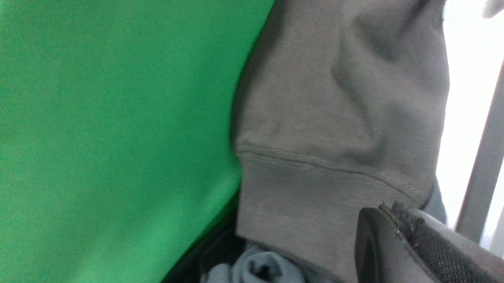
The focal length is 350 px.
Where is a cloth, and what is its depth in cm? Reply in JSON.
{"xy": [341, 92], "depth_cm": 18.4}
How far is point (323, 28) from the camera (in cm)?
19.1
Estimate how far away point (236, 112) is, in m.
0.197
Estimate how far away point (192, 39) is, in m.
0.168
